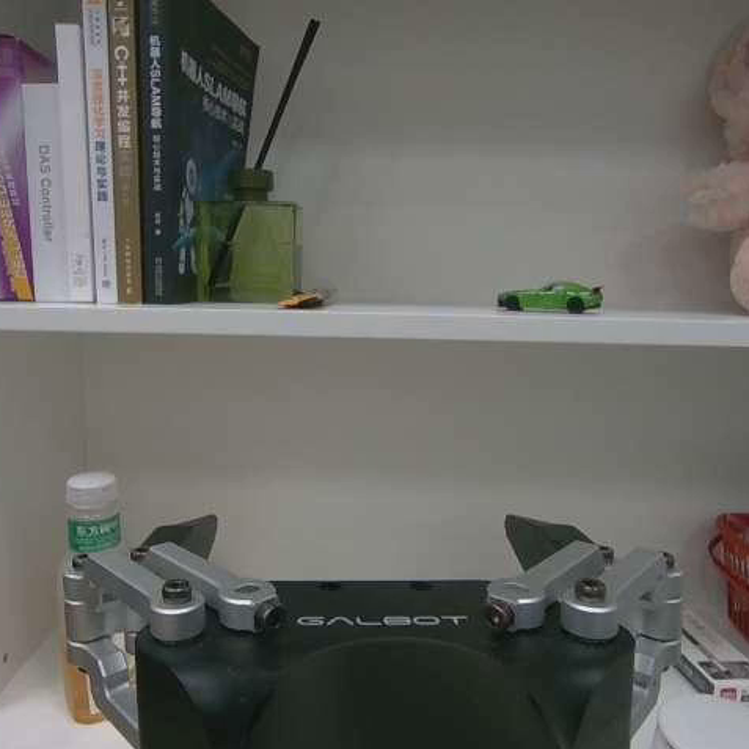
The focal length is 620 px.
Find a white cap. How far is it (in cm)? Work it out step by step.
Position in the image: (93, 490)
Edges: (66, 491), (116, 491)
Span in pixels = 116 - 66 = 50 px
Actual span: about 3.8 cm
Depth = focal length * actual span / span in pixels = 620 * 3.8 / 50 = 47.1 cm
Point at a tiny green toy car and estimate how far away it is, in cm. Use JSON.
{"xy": [559, 297], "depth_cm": 49.3}
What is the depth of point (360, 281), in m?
0.677
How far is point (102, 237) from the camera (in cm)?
49.2
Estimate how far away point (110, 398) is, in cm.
70.8
